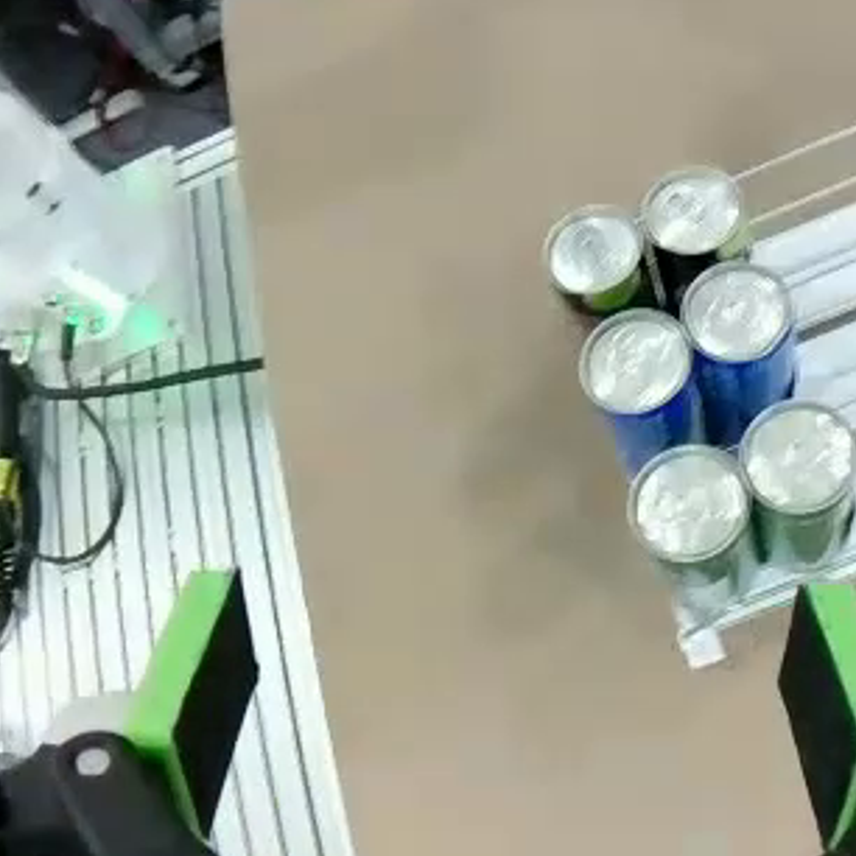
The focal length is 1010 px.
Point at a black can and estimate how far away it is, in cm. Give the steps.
Pixel: (692, 211)
Edges: (651, 247), (746, 223)
Span in pixels = √((746 - 651)² + (247 - 223)²) = 98 px
Real span ≈ 5.0 cm
Distance from the camera = focal length · real span / span in pixels = 1010 · 5.0 / 98 = 51.5 cm
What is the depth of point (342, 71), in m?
0.808
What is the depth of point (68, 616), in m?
0.813
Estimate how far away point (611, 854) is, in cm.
49.5
